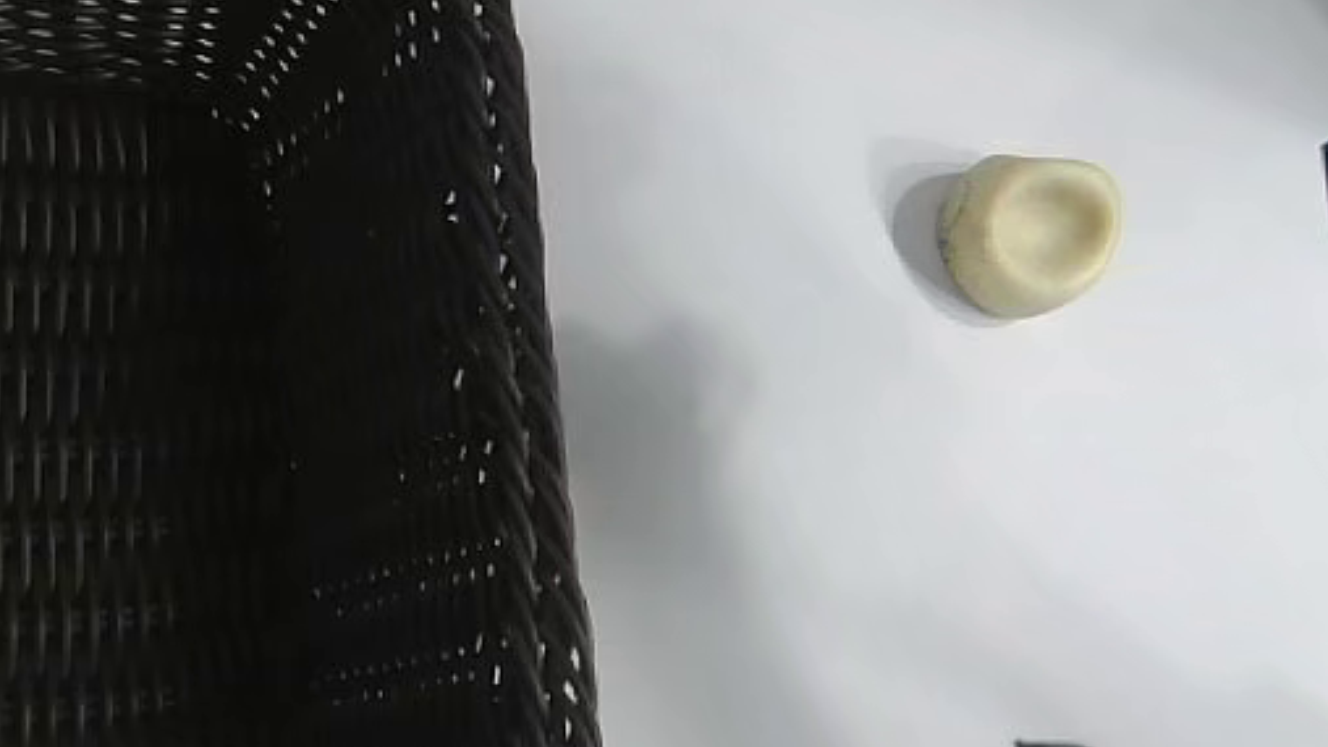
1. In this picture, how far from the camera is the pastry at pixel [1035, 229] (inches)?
It's 20 inches away.
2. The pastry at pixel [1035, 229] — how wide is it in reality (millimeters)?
65 millimeters, roughly.
